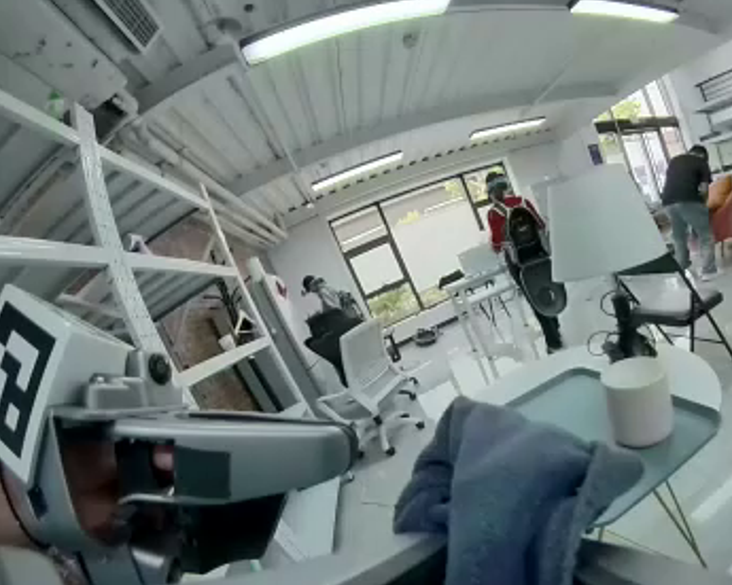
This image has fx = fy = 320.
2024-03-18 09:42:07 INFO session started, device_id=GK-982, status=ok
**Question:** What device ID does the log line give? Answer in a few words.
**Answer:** GK-982

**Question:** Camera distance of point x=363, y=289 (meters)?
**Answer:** 5.41m

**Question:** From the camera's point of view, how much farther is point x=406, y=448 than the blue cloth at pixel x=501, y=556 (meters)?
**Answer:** 1.90m

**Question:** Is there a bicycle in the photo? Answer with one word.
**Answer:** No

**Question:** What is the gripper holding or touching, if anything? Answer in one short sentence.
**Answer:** The gripper does not appear to be holding anything.

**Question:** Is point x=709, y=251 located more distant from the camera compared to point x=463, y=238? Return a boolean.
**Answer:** false

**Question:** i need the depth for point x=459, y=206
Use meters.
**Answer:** 5.19m

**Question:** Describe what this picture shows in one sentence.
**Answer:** A wide-angle view of a bright white room shows a gripper on the left, a blue-grey cloth in front, a round table with a tray and a white cup, and several people in the background.

